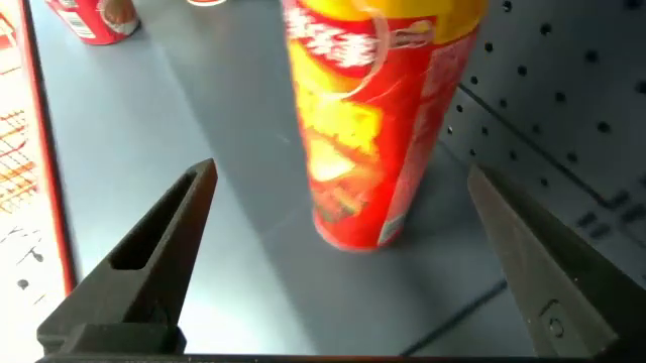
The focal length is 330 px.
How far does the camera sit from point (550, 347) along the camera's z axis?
0.079 meters

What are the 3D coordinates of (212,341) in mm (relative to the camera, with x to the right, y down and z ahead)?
(-74, 110, 221)

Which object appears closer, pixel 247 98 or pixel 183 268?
pixel 183 268

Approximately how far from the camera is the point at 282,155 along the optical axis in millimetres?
302

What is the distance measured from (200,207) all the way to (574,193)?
218mm

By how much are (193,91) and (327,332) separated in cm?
27.4

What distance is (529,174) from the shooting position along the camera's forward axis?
22.4 centimetres

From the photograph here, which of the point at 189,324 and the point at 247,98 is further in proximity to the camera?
the point at 247,98

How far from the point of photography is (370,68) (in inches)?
4.24

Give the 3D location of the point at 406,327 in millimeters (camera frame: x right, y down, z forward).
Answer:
(58, 102, 225)

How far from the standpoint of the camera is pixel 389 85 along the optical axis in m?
0.113

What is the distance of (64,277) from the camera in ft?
0.791

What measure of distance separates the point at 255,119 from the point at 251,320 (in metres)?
0.186

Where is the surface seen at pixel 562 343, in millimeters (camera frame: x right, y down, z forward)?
(55, 38, 75)

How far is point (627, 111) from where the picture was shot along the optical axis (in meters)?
0.160

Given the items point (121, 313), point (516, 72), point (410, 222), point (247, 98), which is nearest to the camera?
point (121, 313)

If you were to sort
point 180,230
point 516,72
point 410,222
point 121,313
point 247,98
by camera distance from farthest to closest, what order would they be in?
point 247,98, point 410,222, point 516,72, point 180,230, point 121,313

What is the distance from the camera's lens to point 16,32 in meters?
0.398

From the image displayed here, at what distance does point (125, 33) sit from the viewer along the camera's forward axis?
1.264ft

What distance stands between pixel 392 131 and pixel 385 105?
15 mm

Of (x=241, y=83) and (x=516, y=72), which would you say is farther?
(x=241, y=83)

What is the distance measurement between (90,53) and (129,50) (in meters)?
0.046
